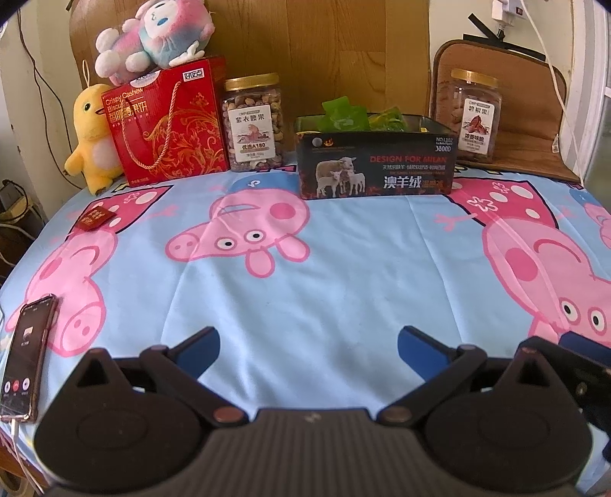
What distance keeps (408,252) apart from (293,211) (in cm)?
13.8

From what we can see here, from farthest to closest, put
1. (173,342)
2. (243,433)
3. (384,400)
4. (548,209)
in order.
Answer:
(548,209)
(173,342)
(384,400)
(243,433)

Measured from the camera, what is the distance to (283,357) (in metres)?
0.191

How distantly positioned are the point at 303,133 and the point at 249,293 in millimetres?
184

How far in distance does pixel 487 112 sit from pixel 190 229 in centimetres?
49.7

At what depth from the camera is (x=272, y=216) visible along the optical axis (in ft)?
1.046

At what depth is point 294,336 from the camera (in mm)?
203

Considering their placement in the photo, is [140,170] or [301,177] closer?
[301,177]

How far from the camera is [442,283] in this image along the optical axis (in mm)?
231

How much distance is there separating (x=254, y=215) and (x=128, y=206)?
23.7cm

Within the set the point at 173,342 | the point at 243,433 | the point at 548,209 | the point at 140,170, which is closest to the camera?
the point at 243,433

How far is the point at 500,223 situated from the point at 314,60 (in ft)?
1.389

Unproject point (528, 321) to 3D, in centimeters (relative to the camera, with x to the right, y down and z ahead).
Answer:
(18.8, 5.1, 19.1)

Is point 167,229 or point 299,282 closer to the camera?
point 299,282

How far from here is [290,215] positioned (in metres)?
0.319

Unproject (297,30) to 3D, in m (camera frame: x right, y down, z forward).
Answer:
(-0.028, -0.421, 0.387)

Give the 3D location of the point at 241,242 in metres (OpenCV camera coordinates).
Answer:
(-0.073, -0.020, 0.288)

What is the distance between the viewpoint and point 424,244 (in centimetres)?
26.8

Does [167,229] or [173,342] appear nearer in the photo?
[173,342]

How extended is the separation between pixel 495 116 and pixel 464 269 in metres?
0.339

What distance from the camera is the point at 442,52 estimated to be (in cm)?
39.2

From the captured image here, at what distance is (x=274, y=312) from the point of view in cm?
22.0

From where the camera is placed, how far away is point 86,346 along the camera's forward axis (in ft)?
0.636
